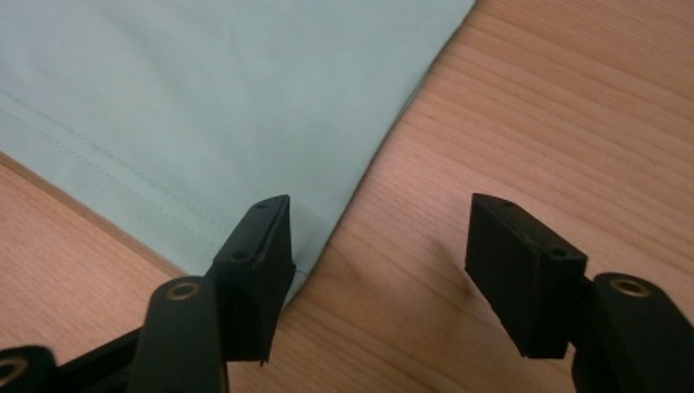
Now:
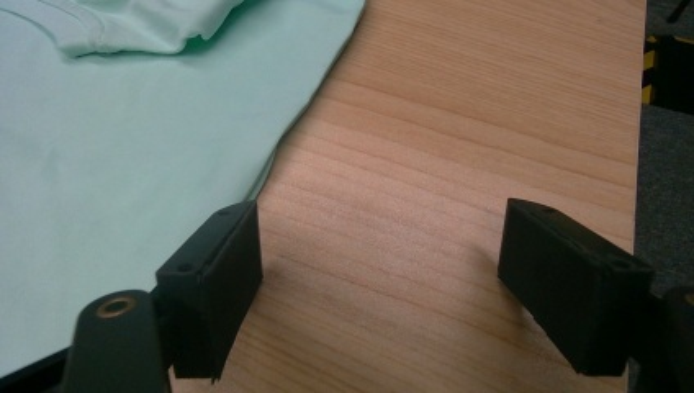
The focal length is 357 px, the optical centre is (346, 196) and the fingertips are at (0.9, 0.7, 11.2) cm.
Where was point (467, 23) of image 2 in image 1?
out of view
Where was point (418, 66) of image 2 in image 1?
[560, 11]
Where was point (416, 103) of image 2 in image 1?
[558, 47]
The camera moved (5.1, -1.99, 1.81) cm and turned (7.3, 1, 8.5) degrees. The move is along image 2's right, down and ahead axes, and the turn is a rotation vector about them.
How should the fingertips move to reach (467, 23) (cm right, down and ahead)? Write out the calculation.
Match in image 1: out of view, so can't triangulate
Depth by eye: about 16.7 cm
Right of the camera = (x - centre x) * depth / focal length = (467 - 346) * 16.7 / 357 = 5.7 cm
Down from the camera = (y - centre y) * depth / focal length = (23 - 196) * 16.7 / 357 = -8.1 cm
From the fingertips = (right, down, depth) - fingertips = (5.7, -8.1, 16.7) - (0.9, 0.7, 11.2) = (4.8, -8.8, 5.5) cm
Between the fingers? no
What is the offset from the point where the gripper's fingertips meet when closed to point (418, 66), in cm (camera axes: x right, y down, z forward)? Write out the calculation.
Match in image 1: (560, 11)
Lens distortion: small
With the camera's turn undone = (560, 11) rotated by (-7.3, -1, -8.5) degrees = (515, 40)
Disparity in x = 515 - 418 = 97 px
Pixels from centre = 515 - 346 = 169 px
Depth = (focal length * move right - pixels from centre * move ahead) / disparity = (357 * 5.1 - 169 * 1.81) / 97 = (1820.7 - 305.89) / 97 = 1514.81 / 97 = 15.6 cm
Right of the camera = (x - centre x) * depth / focal length = (418 - 346) * 15.6 / 357 = 3.1 cm
Down from the camera = (y - centre y) * depth / focal length = (66 - 196) * 15.6 / 357 = -5.7 cm
From the fingertips = (right, down, depth) - fingertips = (3.1, -5.7, 15.6) - (0.9, 0.7, 11.2) = (2.2, -6.4, 4.4) cm
Between the fingers? no
